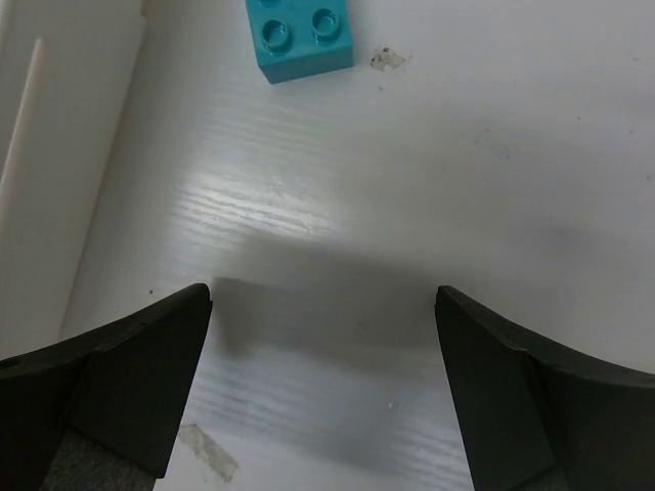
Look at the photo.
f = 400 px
Question: Estimate the camera's range to the surface at (111, 249). Answer in centimeters. Format: JSON
Answer: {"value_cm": 15.5}

Question: Work out how far the surface at (618, 373) is from the camera's viewpoint. Answer in centimeters. Format: JSON
Answer: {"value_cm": 6.9}

Question: From the camera, how far is the surface at (367, 442) in centimeters? Format: JSON
Answer: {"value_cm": 15.8}

Question: Estimate the distance from the camera to the surface at (51, 237). Answer in centimeters. Format: JSON
Answer: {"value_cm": 13.3}

